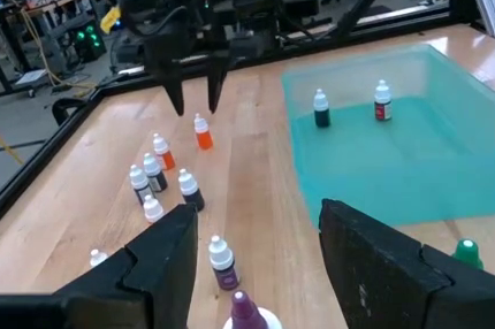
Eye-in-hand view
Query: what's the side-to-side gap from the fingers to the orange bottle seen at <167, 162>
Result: Left 80 millimeters.
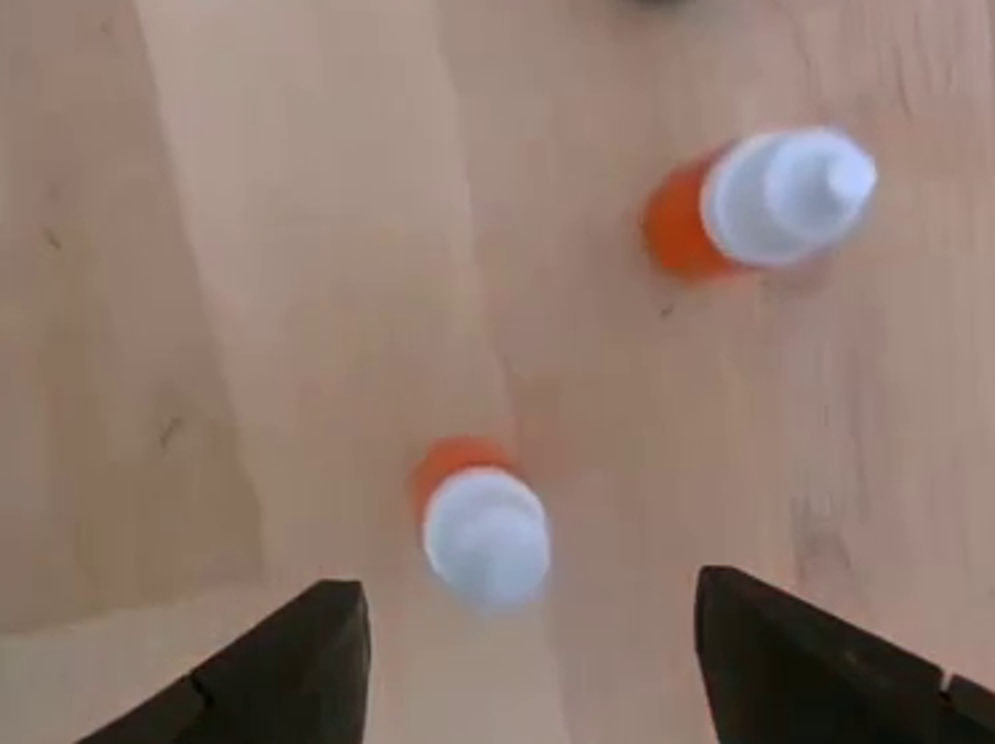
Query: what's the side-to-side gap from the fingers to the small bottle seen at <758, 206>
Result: Right 28 millimeters.
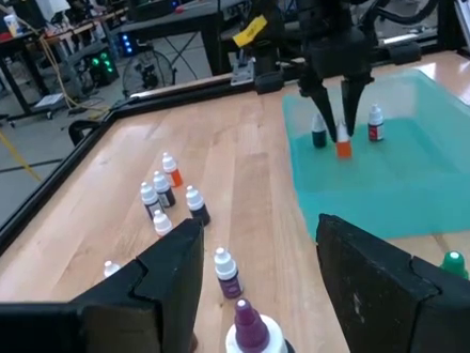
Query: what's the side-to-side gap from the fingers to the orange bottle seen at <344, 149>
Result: Right 138 millimeters.
